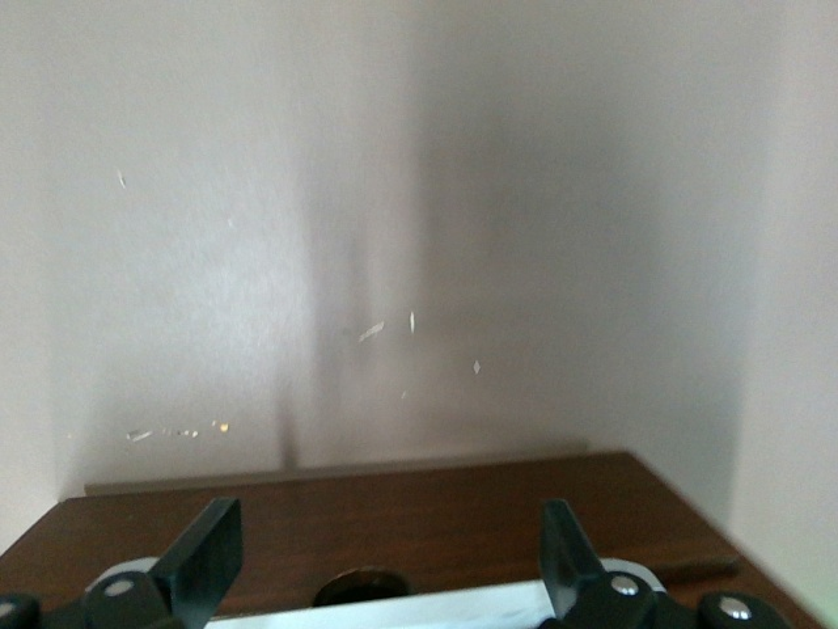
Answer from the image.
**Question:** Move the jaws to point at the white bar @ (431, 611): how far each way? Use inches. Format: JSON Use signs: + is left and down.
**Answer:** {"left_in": -0.5, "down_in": 1.1}

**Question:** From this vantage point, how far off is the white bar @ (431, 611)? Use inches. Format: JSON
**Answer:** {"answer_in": 6.2}

